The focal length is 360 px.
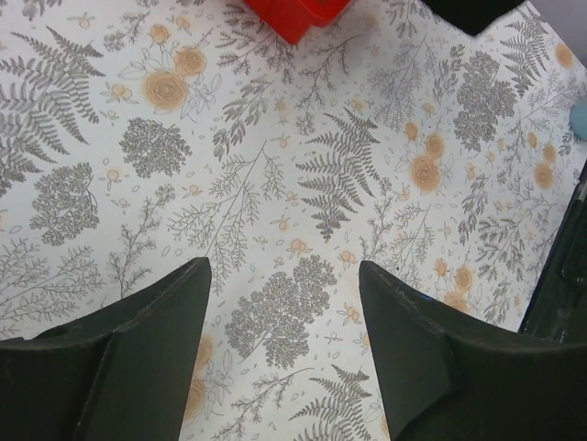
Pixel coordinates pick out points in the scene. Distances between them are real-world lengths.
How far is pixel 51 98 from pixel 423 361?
36.1 centimetres

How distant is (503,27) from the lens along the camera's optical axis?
1.736 feet

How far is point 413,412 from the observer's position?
86mm

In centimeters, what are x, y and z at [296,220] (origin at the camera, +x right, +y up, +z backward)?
(1.1, 0.4, -38.2)

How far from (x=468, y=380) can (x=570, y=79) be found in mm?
716

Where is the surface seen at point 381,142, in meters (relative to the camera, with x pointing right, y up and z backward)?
(0.113, 0.097, -0.430)

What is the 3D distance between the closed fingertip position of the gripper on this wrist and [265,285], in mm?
218

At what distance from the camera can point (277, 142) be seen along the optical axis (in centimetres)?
38.3

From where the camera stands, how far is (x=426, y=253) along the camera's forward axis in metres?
0.436

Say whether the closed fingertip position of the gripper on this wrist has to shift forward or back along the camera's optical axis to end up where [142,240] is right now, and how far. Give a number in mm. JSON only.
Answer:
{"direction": "forward", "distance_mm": 178}

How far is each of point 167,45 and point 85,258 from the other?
0.716 feet

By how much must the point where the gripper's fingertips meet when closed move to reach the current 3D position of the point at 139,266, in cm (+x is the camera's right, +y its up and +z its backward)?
(-13.1, -2.1, -17.4)

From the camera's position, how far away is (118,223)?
12.67 inches

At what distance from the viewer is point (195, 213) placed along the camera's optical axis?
0.346m

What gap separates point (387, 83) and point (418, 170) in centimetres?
11.4

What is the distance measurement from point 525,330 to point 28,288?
57.8cm

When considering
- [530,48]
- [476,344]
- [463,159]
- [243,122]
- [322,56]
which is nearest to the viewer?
[476,344]

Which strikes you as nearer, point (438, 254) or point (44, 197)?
point (44, 197)

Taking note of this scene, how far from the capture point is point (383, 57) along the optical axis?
0.445 m

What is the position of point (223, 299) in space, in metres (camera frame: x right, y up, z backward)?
(-0.061, -0.072, -0.347)

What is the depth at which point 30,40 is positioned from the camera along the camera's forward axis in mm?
312

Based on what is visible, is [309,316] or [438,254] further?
[438,254]

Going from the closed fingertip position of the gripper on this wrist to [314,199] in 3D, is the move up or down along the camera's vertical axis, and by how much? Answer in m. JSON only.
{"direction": "up", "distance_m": 0.044}

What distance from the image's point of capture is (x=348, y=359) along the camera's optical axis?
0.385 meters

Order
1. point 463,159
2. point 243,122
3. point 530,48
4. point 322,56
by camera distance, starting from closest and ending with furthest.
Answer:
1. point 243,122
2. point 322,56
3. point 463,159
4. point 530,48

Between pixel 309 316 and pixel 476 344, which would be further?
pixel 309 316

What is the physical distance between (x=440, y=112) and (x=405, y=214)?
0.151m
